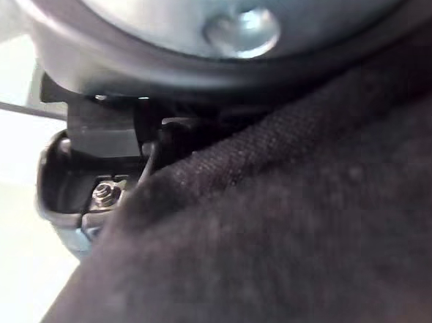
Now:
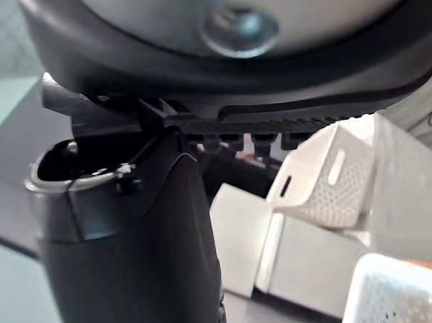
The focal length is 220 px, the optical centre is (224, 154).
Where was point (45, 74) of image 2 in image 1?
moved
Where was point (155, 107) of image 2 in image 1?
on the gripper
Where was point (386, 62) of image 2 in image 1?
moved
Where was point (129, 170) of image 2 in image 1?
moved
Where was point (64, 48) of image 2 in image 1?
on the gripper
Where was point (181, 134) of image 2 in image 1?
on the gripper
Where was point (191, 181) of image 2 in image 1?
moved
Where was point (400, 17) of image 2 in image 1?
on the gripper
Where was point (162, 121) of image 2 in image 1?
on the gripper
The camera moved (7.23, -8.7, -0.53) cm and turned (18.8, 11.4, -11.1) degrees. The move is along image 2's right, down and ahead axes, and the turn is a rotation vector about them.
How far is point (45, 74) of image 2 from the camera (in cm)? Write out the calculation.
In image 1: it moved, so can't triangulate
Estimated depth: about 6.2 cm
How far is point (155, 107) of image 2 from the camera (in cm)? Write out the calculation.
In image 1: it moves with the camera, so can't triangulate
Estimated depth: about 6.4 cm
